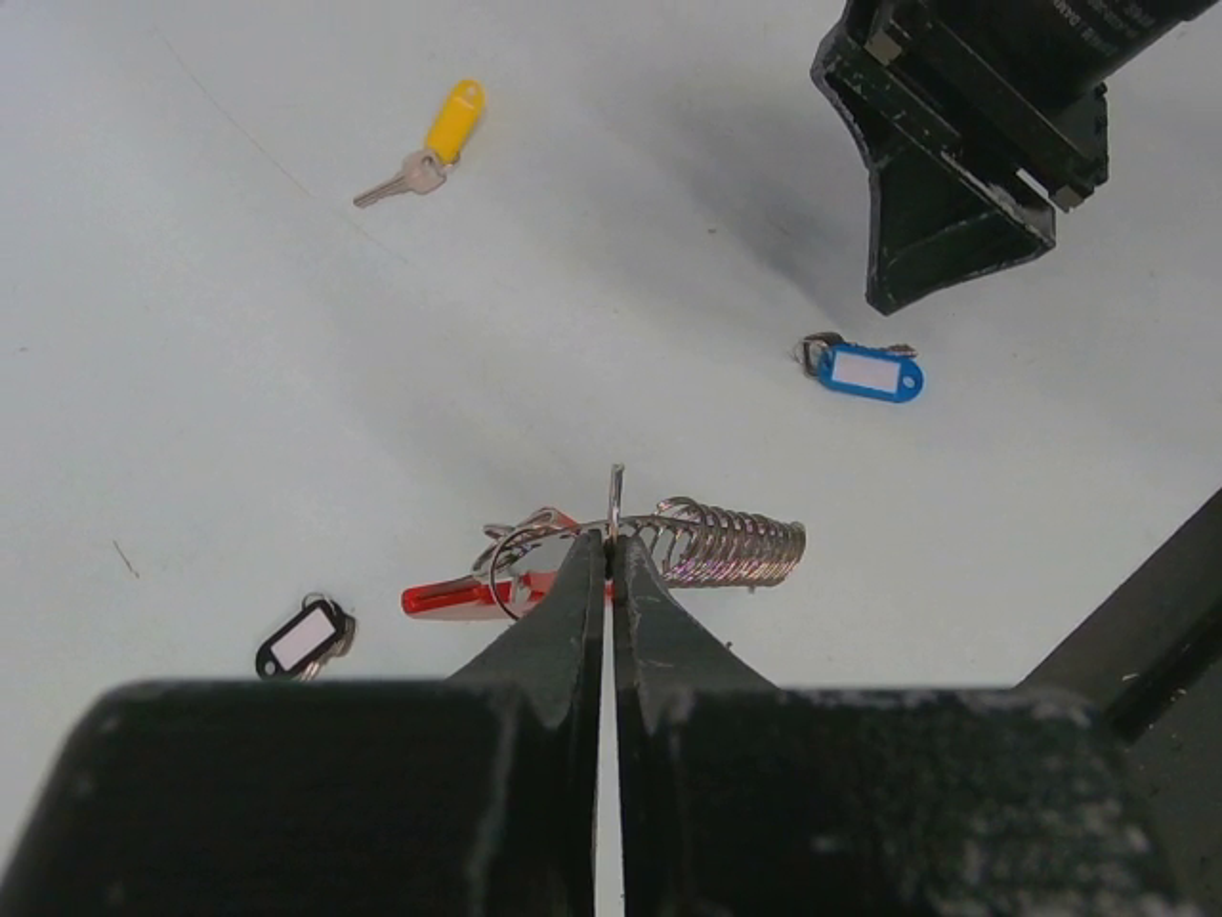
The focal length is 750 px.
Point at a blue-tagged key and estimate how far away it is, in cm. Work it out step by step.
Pixel: (884, 373)
Opposite edges: (802, 358), (923, 378)
Size in the image = √((923 − 802)² + (378 − 358)²) = 123 px
True size ≈ 5.6 cm
Depth = focal length × true size / size in the image = 750 × 5.6 / 123 = 34.1 cm
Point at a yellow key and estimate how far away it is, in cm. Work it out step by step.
Pixel: (461, 113)
Opposite edges: (437, 156), (477, 82)
Size in the image = √((477 − 437)² + (156 − 82)²) = 84 px
True size ≈ 4.5 cm
Depth = focal length × true size / size in the image = 750 × 4.5 / 84 = 40.2 cm
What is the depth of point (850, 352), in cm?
34.8
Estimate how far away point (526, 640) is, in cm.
9.3
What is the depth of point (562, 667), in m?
0.084
